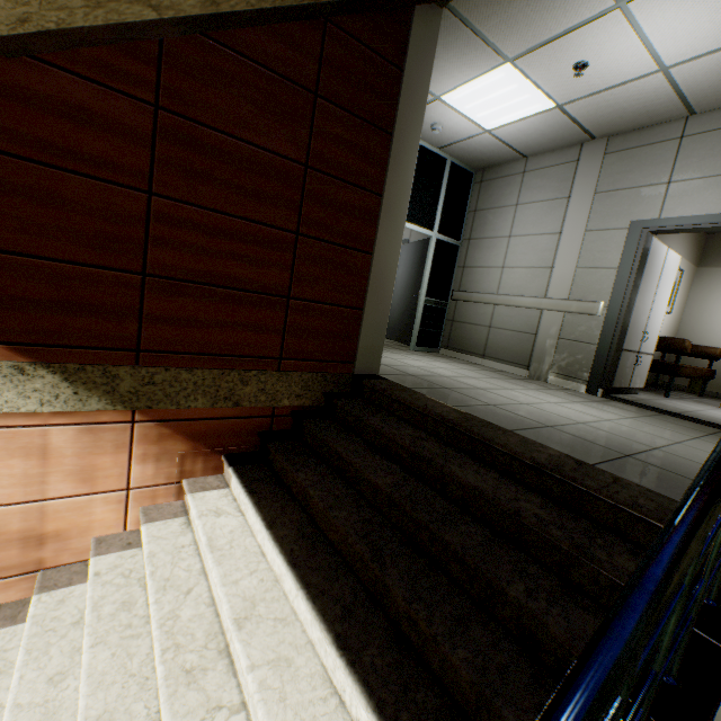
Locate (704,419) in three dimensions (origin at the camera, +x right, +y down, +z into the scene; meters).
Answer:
(4.01, 0.69, 4.20)

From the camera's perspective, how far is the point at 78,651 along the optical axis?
6.28ft

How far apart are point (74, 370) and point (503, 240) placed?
583 centimetres

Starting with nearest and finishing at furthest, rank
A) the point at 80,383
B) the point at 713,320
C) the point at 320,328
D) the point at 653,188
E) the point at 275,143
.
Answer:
the point at 80,383 → the point at 275,143 → the point at 320,328 → the point at 653,188 → the point at 713,320

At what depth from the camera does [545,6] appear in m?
2.97

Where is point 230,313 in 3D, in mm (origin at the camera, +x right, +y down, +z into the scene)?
(-966, -347, 2676)

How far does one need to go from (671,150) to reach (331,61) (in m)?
4.07

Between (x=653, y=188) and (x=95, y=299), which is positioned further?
(x=653, y=188)

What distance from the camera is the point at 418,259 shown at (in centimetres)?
691

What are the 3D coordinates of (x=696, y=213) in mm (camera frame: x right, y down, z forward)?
(3671, -1605, 3936)

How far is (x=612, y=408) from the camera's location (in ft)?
12.8

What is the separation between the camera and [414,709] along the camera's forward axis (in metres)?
1.25

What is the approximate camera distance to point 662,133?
13.8 ft

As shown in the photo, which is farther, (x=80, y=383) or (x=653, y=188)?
(x=653, y=188)

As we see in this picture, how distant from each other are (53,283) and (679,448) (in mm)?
4285

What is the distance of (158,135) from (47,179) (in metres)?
0.66

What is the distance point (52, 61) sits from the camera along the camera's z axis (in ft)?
6.22

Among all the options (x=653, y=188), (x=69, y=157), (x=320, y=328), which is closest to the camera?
(x=69, y=157)

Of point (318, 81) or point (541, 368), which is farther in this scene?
point (541, 368)

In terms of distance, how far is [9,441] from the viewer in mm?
2133

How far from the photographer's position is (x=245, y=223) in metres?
2.60

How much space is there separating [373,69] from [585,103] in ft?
9.14

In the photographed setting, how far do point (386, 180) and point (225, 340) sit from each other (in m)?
1.93
